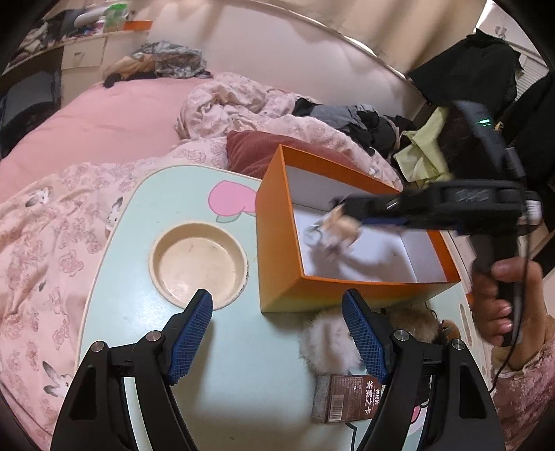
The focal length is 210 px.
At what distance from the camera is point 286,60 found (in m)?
0.93

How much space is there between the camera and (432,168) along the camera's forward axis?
83.9 centimetres

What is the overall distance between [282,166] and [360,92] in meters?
1.32

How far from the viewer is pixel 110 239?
0.473 feet

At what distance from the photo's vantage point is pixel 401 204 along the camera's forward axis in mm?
129

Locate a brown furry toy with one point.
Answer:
(413, 321)

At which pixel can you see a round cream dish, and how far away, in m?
(199, 262), 0.171 m

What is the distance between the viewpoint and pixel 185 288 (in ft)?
0.50

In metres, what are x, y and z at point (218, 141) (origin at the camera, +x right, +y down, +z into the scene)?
(-0.115, -0.185, 0.378)

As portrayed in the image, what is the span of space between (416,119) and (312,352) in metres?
1.59

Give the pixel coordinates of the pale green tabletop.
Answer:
(243,382)

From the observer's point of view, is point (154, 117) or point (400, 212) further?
point (154, 117)

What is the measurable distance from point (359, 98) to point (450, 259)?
1279 millimetres

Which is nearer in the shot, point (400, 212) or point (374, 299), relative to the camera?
point (400, 212)

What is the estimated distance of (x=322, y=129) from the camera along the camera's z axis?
1.728 ft

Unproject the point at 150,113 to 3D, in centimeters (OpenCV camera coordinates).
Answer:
(-44.5, -42.7, 56.0)

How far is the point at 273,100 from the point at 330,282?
0.93 metres

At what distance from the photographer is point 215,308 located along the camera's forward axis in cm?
14.9

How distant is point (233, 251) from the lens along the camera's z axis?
0.610 ft

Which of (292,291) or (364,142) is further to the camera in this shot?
(364,142)

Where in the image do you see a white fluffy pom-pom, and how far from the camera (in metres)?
(326, 343), 0.135 metres
